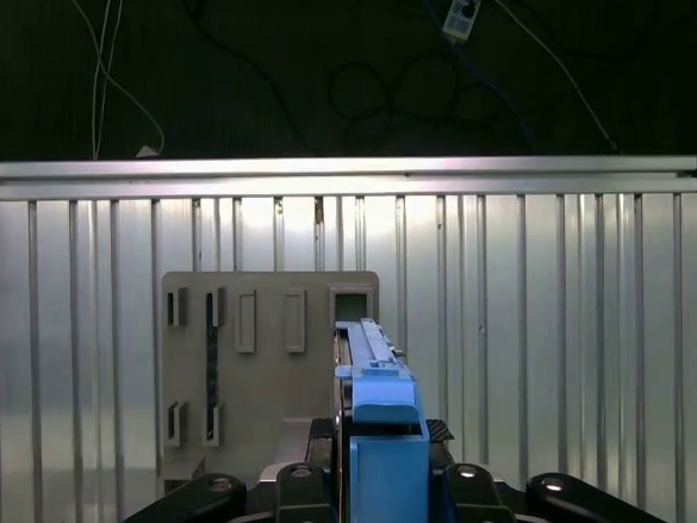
Distance to the spot at [449, 62] exceeds distance to the spot at [216, 348] by how much? roughly 84.1 centimetres
how far away is the spot at [234, 343] from the camera in this shot roughly 44.3 centimetres
How far back from the lens is the spot at [598, 134]? roughly 130.9 centimetres
